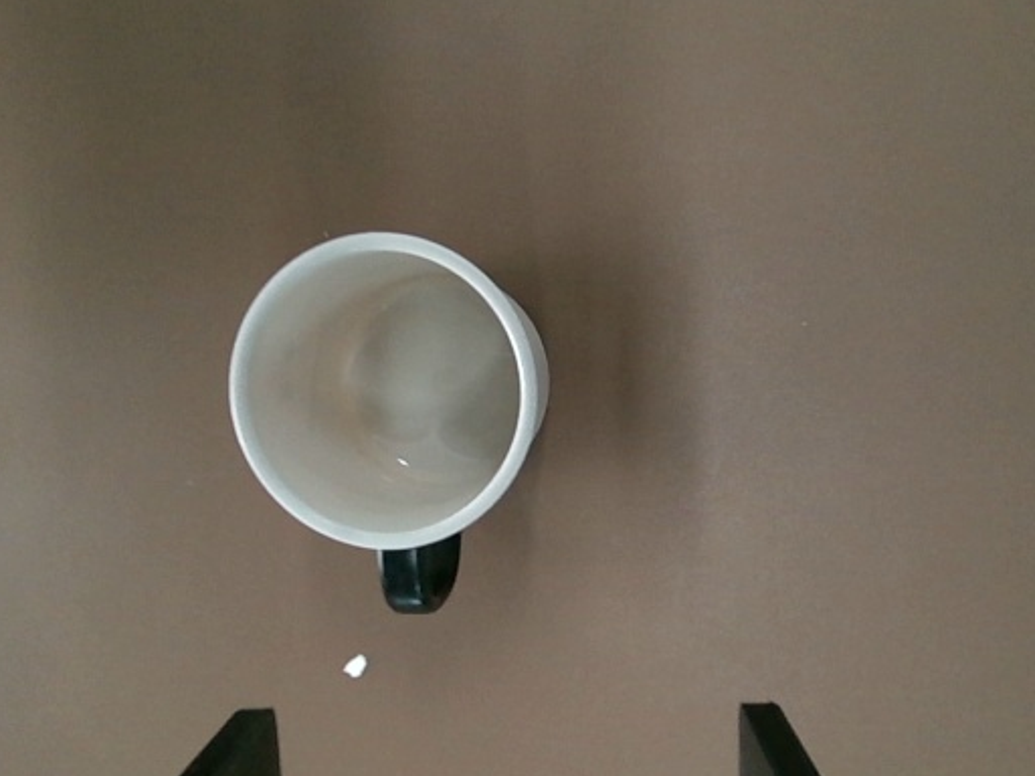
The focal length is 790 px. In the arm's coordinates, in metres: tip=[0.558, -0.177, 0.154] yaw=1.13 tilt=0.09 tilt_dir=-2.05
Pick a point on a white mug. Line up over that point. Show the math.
White mug: at (389, 376)
Where the gripper would land: (566, 534)
Gap right in the image: about -0.071 m
Gap up in the image: about 0.065 m
Image right, in the arm's axes = (cos(yaw), sin(yaw)) = (cos(1.13), sin(1.13)) = (0.427, 0.904)
Image up, in the arm's axes = (-sin(yaw), cos(yaw)) = (-0.904, 0.427)
Move = gap right * image right + gap up * image up = -0.071 * (0.427, 0.904) + 0.065 * (-0.904, 0.427) = (-0.089, -0.036) m
Target = tip + move = (0.558, -0.177) + (-0.089, -0.036) = (0.469, -0.213) m
Distance to move = sqrt((-0.089)^2 + (-0.036)^2) = 0.096 m
Lined up before the move (within 0.02 m)? 0.096 >= 0.02, so no
